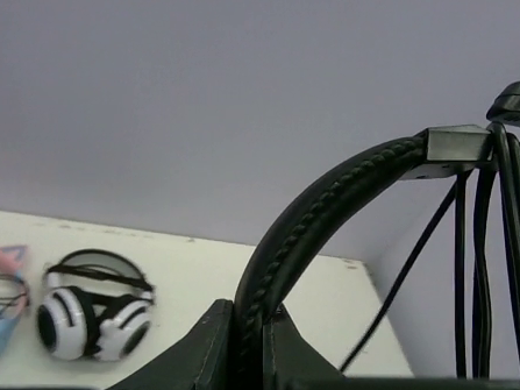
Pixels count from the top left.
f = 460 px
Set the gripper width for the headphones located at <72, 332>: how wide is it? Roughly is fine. That'd be about 14 cm.
